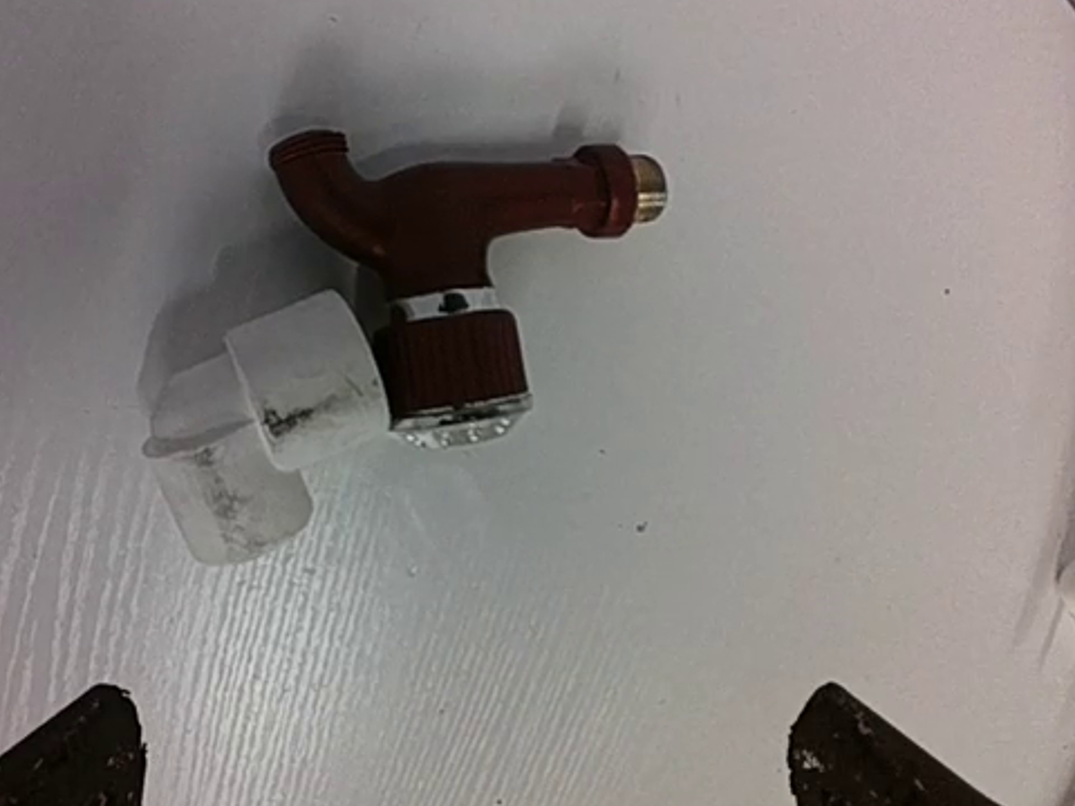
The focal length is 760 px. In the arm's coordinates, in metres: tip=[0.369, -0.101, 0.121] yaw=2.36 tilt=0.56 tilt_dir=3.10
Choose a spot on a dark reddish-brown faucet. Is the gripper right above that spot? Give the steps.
Dark reddish-brown faucet: pixel (419, 225)
Spot straight below the gripper: (292, 507)
Offset right in the picture ≈ 0.029 m
Offset up in the picture ≈ 0.075 m
Picture right, in the arm's axes = (cos(yaw), sin(yaw)) = (cos(2.36), sin(2.36)) = (-0.710, 0.704)
Picture up, in the arm's axes = (-sin(yaw), cos(yaw)) = (-0.704, -0.710)
Move = offset right · picture right + offset up · picture up = 0.029 · (-0.710, 0.704) + 0.075 · (-0.704, -0.710) = (-0.073, -0.033) m
Target = tip + move = (0.369, -0.101) + (-0.073, -0.033) = (0.296, -0.134) m
Distance to move = √((-0.073)² + (-0.033)²) = 0.080 m
Lined up (within 0.02 m)? 0.080 ≥ 0.02, so no
